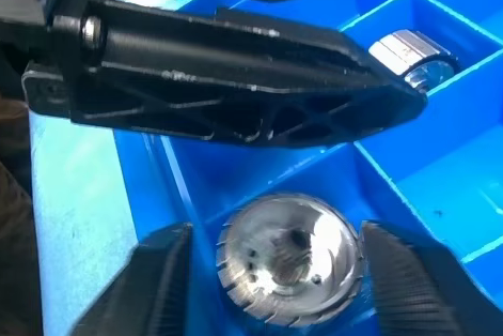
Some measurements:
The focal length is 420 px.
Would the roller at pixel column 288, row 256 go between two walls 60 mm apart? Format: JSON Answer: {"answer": true}
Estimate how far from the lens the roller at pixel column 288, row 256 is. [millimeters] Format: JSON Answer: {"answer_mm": 119}
